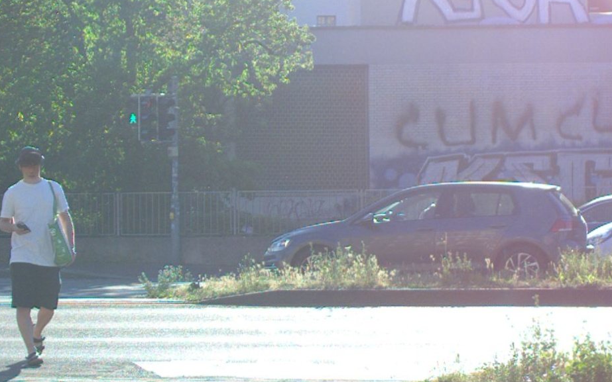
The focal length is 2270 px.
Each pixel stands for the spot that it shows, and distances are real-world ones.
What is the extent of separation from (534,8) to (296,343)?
34377 millimetres

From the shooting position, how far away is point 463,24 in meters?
54.0

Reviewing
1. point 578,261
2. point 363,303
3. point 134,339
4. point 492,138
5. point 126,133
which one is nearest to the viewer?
point 134,339

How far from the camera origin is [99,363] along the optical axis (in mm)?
19324

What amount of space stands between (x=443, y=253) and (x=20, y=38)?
24.6 meters

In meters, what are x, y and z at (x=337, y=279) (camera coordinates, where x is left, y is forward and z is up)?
(-0.37, 26.43, -1.03)

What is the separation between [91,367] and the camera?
18.8 meters

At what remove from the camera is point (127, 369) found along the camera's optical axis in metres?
18.6

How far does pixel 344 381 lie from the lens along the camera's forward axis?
696 inches

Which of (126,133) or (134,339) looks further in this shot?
(126,133)

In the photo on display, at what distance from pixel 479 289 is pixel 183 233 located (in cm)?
1853

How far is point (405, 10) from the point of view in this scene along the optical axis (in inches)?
2128

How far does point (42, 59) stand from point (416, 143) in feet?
38.7

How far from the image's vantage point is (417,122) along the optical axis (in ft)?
172

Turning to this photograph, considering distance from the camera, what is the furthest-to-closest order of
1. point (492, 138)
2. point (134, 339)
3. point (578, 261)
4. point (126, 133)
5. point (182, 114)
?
point (492, 138) > point (126, 133) > point (182, 114) > point (578, 261) > point (134, 339)

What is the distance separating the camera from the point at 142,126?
43.2m

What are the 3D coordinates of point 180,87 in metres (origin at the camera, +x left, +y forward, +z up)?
(2.48, 45.06, 2.05)

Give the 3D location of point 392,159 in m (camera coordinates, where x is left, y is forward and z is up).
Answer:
(-2.01, 52.42, 0.71)

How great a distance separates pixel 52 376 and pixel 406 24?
3499 centimetres

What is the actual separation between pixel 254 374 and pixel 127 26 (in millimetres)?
26272

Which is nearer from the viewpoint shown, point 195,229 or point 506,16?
point 195,229

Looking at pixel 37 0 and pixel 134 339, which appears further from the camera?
pixel 37 0

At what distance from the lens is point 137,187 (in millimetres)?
44189
